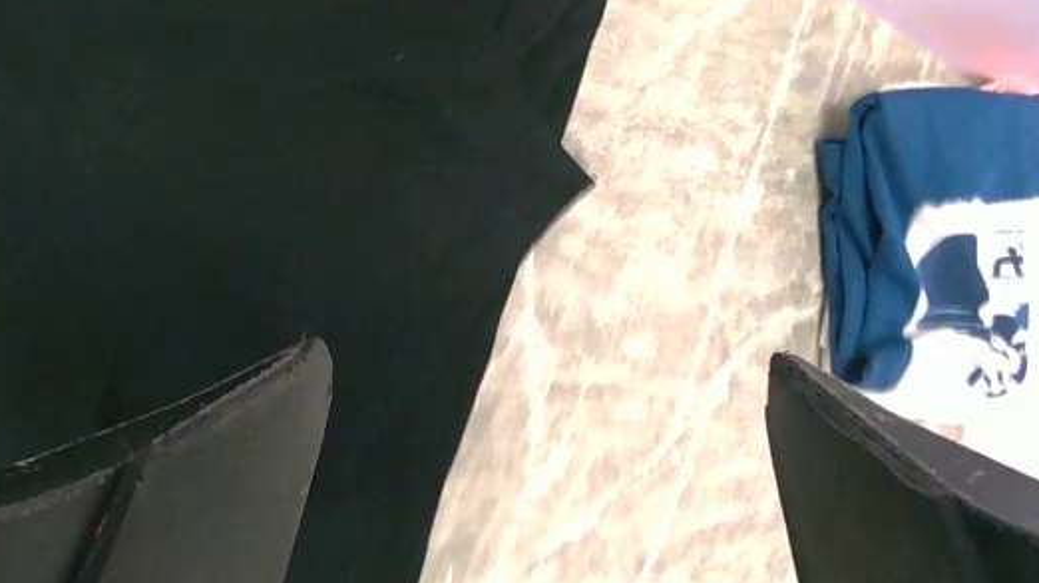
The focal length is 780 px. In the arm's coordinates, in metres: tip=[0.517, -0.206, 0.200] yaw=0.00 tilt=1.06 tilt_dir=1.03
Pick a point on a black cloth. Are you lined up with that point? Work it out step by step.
Black cloth: pixel (267, 30)
Spot straight below the gripper: (233, 306)
Error right in the picture: about 0.011 m
Error up in the picture: about 0.100 m
Picture right, in the arm's axes = (cos(yaw), sin(yaw)) = (cos(0.00), sin(0.00)) = (1.000, 0.000)
Picture up, in the arm's axes = (-sin(yaw), cos(yaw)) = (0.000, 1.000)
Move = error right * picture right + error up * picture up = 0.011 * (1.000, 0.000) + 0.100 * (0.000, 1.000) = (0.011, 0.100) m
New position = tip + move = (0.517, -0.206) + (0.011, 0.100) = (0.528, -0.106) m
Length of the move = sqrt(0.011^2 + 0.100^2) = 0.101 m
Lined up (within 0.02 m)? 0.101 >= 0.02, so no
